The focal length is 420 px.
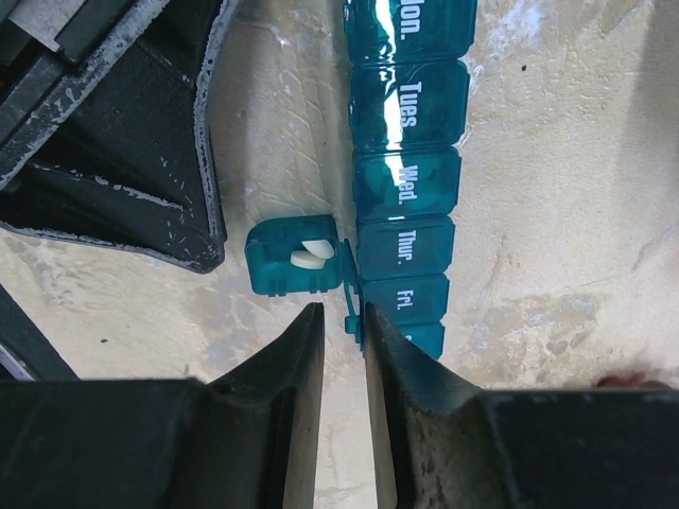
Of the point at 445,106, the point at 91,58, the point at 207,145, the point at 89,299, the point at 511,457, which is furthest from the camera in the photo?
the point at 89,299

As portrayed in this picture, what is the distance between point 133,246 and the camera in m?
0.135

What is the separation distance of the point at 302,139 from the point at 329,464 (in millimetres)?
242

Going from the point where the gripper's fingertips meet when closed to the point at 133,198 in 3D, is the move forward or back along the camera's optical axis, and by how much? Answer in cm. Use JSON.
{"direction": "back", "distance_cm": 2.7}

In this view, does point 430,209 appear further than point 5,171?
Yes

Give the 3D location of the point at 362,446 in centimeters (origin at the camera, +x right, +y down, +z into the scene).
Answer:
(1.0, 13.2, 29.5)

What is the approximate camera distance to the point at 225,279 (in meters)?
0.200

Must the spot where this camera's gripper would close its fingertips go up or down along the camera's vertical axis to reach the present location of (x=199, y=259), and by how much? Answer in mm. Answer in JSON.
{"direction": "up", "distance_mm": 18}

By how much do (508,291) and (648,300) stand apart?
89 mm

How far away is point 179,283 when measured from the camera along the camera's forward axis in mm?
199

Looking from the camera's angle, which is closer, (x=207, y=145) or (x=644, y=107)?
(x=207, y=145)

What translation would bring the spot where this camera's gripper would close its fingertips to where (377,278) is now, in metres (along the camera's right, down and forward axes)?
(0.014, -0.010, 0.029)

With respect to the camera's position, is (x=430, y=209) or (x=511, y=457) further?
(x=430, y=209)

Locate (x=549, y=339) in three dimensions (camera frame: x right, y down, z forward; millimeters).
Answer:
(121, 47, 249)

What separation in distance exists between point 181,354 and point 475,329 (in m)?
0.164

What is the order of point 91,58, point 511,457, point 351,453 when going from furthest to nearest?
point 351,453, point 91,58, point 511,457

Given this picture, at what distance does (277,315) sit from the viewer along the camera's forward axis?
0.710 ft

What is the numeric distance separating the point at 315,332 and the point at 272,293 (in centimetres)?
7.1

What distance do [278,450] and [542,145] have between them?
16.9 centimetres

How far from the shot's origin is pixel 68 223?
11.9 cm

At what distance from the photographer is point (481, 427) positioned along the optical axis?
0.107ft

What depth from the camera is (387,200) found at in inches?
6.22

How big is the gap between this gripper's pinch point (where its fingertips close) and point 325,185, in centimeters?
5.8

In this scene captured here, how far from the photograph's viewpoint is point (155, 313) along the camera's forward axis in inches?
8.18

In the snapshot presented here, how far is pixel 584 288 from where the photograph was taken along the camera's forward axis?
0.227 meters

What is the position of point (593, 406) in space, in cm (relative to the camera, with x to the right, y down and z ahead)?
(2.0, 1.2, 3.4)

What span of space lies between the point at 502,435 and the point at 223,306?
0.193 m
